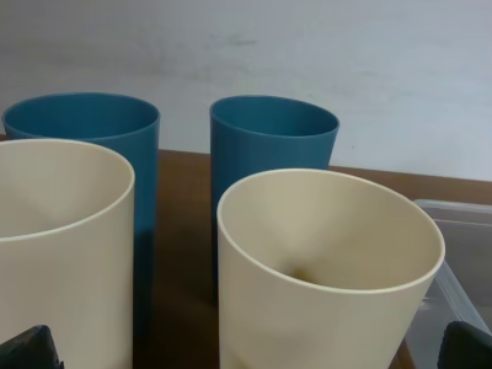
> How far in the gripper's pointing direction does the blue cup at (111, 121) lie beyond the fingertips? Reply in plain English.
For the fingertips to be even with the blue cup at (111, 121), the arm must advance 21.2 centimetres.
> The blue cup at (111, 121) is to the right of the end effector, true? Reply YES or NO.
NO.
